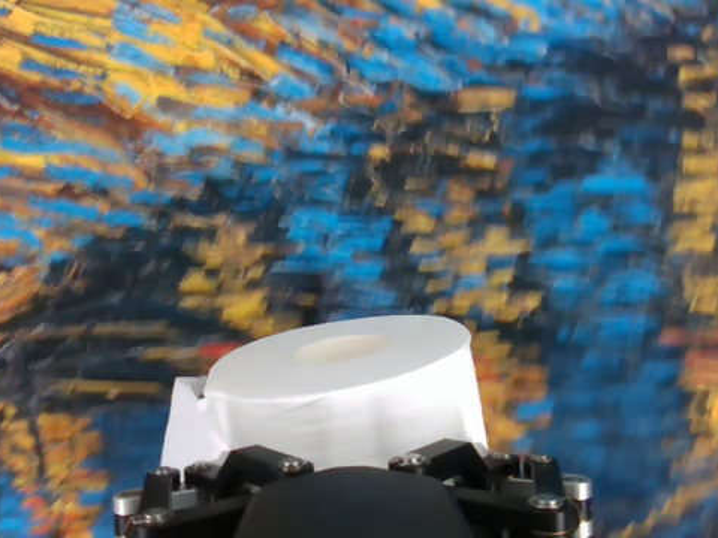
<question>What's the z-distance of the spot at pixel x=527, y=322 from the camera? Use millimeters.</question>
<answer>395 mm</answer>
<question>camera to the spot at pixel x=124, y=354 distance pls
Use millimeters.</question>
<answer>381 mm</answer>
<question>Let me know the depth of the spot at pixel x=479, y=305. Use millimeters.</question>
<answer>391 mm</answer>
<question>Depth of the spot at pixel x=549, y=202 from the viewer? Use millimeters.</question>
<answer>385 mm</answer>
<question>Straight-line distance, the spot at pixel x=690, y=441 to the spot at pixel x=527, y=322? Use millimeters.</question>
<answer>129 mm</answer>
<question>What's the depth to the spot at pixel x=634, y=322? Use millimeters.</question>
<answer>399 mm</answer>
